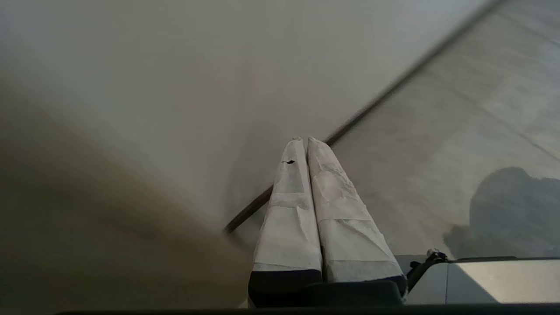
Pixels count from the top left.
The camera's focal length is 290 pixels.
Looking at the point at [523, 20] and the point at [535, 250], what sits nearer the lens is the point at [535, 250].
The straight-line distance between the point at [530, 92] and the point at [122, 72] is 112 centimeters.
From where the picture was taken, the point at [122, 72] is about 34 centimeters away.
distance from the point at [523, 20] to the point at [535, 250] is roughly 83 centimeters
The depth of the point at [128, 118] is 41 centimeters.
The camera is separated from the point at [112, 159] by 40 centimeters.
